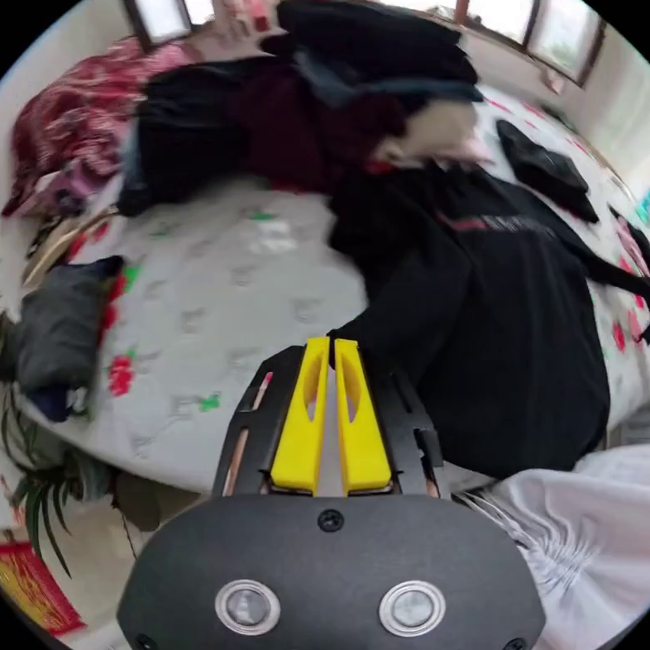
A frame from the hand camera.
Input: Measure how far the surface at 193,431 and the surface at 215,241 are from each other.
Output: 14.5 inches.
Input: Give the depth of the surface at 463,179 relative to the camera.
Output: 16.9 inches.
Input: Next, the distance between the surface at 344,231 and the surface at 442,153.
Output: 15.4 inches.
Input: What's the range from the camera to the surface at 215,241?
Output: 17.4 inches.
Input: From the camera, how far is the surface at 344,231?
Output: 15.9 inches.
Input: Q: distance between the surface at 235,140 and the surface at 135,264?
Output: 14.1 inches.
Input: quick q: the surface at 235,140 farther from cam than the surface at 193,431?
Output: Yes.
